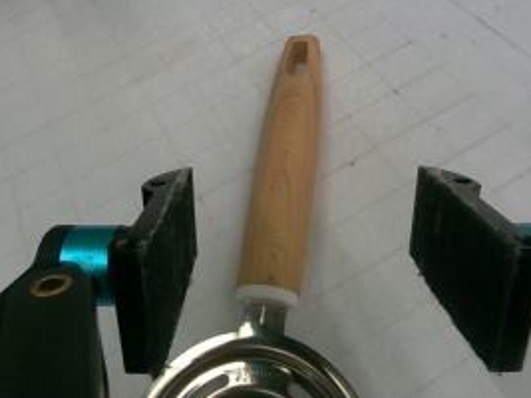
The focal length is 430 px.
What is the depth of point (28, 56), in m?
0.238
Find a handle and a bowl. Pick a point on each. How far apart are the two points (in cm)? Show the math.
Handle: at (291, 156), depth ~ 15.6 cm
Bowl: at (251, 395), depth ~ 11.3 cm
Gap in the image plane ~ 6.7 cm
Depth gap = 15.6 - 11.3 = 4.3 cm
Total distance = sqrt(gap in the image plane**2 + depth gap**2) = sqrt(6.7**2 + 4.3**2) = 8.0 cm
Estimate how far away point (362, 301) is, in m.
0.144
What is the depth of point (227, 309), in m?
0.151
